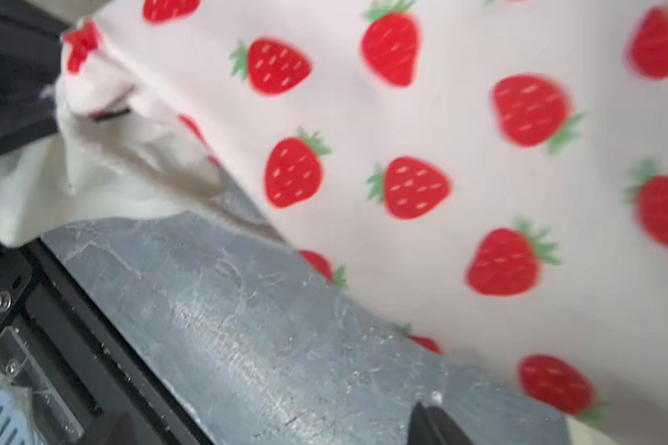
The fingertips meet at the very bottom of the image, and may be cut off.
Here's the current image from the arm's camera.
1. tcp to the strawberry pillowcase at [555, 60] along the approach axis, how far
4.5 cm.
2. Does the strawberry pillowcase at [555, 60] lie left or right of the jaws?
Right.
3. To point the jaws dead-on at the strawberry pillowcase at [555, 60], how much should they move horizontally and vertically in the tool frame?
Right: 6.5 cm, then up: 6.0 cm.
